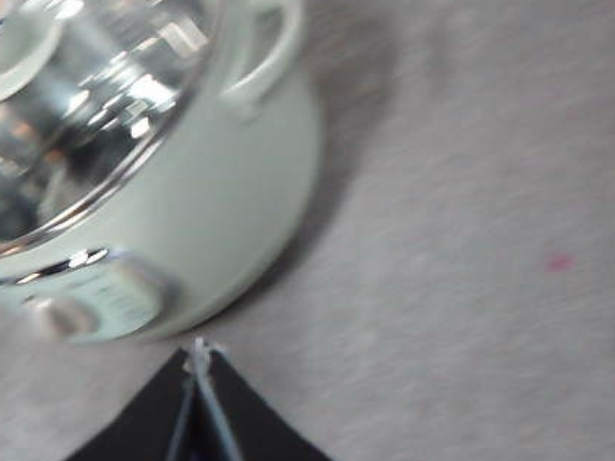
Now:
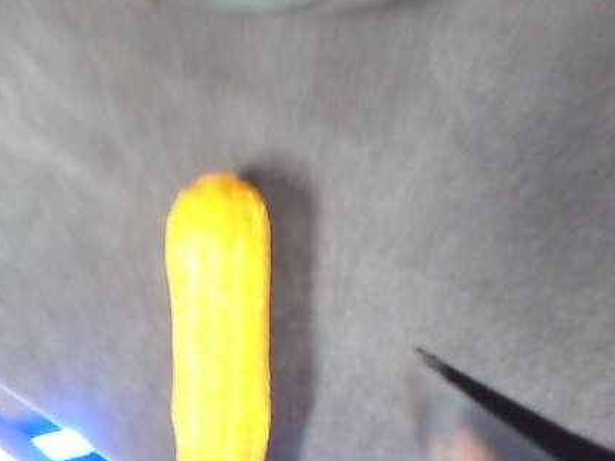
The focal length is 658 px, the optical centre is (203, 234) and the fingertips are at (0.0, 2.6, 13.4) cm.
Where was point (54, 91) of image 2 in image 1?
[35, 445]
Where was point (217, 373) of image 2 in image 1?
out of view
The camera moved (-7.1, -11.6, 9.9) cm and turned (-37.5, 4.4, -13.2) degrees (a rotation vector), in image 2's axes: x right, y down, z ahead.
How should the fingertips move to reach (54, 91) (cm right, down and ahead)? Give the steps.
In image 1: (35, 445)
Lens distortion: small
Without the rotation = (35, 445) rotated by (37.5, -4.4, 13.2) degrees = (-21, -53)
Shift in y = -53 - 91 = -144 px
Pixels from centre = -53 - 234 = -287 px
Depth = (focal length × move down - pixels from centre × move ahead) / shift = (658 × (-11.6) - (-287) × 9.9) / (-144) = (-7632.8 - (-2841.3)) / (-144) = -4791.5 / (-144) = 33.3 cm
Right of the camera = (x - centre x) × depth / focal length = (54 - 203) × 33.3 / 658 = -7.5 cm
Down from the camera = (y - centre y) × depth / focal length = (91 - 234) × 33.3 / 658 = -7.2 cm
Offset = (right, down, depth) - fingertips = (-7.5, -7.2, 33.3) - (0.0, 2.6, 13.4) = (-7.5, -9.8, 19.9) cm
Would closing now pinch that exact spot? no
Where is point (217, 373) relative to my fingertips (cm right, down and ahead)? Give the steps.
In image 1: out of view, so can't triangulate
Estimated depth ≈ 25.3 cm
Right of the camera = (x - centre x) × depth / focal length = (217 - 203) × 25.3 / 658 = 0.5 cm
Down from the camera = (y - centre y) × depth / focal length = (373 - 234) × 25.3 / 658 = 5.3 cm
Offset = (right, down, depth) - fingertips = (0.5, 5.3, 25.3) - (0.0, 2.6, 13.4) = (0.5, 2.7, 11.9) cm
Would closing now pinch that exact spot? no
